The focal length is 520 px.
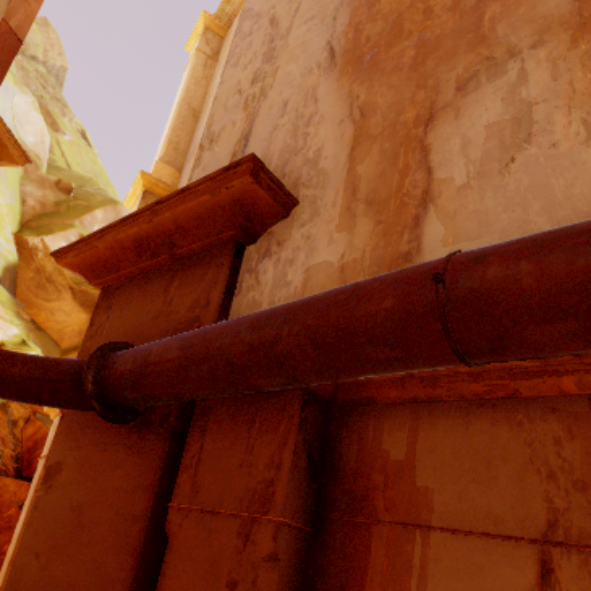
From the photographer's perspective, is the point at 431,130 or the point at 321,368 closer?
the point at 321,368

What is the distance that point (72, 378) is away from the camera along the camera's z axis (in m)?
4.52

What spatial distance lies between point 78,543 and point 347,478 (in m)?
2.75

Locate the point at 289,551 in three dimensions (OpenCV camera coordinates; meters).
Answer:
(-0.04, 1.54, 2.96)

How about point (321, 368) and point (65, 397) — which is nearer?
point (321, 368)

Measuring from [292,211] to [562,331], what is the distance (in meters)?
3.30

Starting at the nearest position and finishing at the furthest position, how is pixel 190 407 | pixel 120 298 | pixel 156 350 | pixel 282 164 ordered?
pixel 156 350 → pixel 190 407 → pixel 282 164 → pixel 120 298

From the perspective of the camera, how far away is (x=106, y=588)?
3.76 meters

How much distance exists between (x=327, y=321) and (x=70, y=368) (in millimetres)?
3022

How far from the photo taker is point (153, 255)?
5749mm

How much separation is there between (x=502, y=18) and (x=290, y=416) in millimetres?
3577

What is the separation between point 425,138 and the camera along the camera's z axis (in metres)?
4.54

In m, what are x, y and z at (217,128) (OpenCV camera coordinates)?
(-1.07, -2.10, 6.99)

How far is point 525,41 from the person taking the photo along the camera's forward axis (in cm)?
444

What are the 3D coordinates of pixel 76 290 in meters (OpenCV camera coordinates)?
(-9.24, -0.19, 20.82)

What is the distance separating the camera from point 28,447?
570 inches

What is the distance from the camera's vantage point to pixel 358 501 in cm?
309

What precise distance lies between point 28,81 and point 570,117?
40618 mm

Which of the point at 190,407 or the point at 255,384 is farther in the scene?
the point at 190,407

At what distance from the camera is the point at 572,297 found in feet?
6.73

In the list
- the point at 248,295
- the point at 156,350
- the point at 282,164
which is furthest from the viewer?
the point at 282,164

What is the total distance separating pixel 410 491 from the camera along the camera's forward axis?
295cm

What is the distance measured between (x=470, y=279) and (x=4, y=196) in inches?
815
